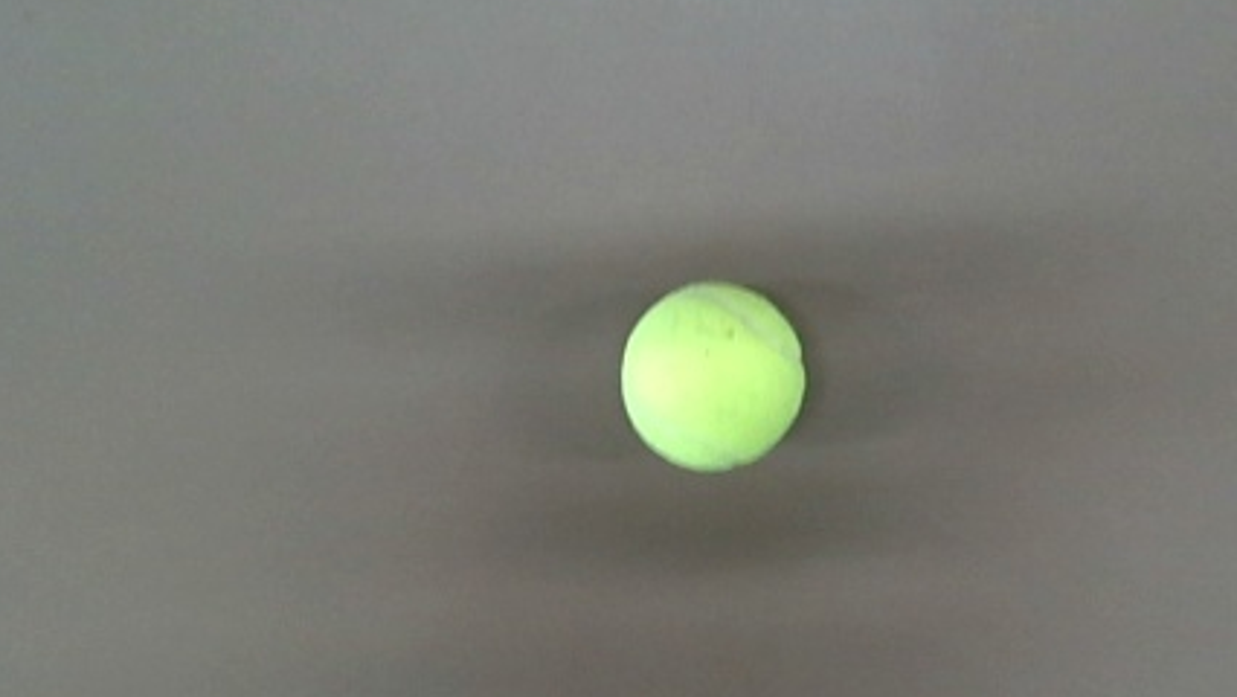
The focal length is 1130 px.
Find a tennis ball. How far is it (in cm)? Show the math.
Pixel: (715, 378)
Opposite edges: (646, 442), (777, 311)
Span in the image = √((777 − 646)² + (442 − 311)²) = 185 px
True span ≈ 6.5 cm
Depth = focal length × true span ÷ span in the image = 1130 × 6.5 ÷ 185 = 39.7 cm
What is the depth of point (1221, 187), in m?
0.41
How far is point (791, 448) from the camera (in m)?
0.45
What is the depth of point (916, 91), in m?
0.40
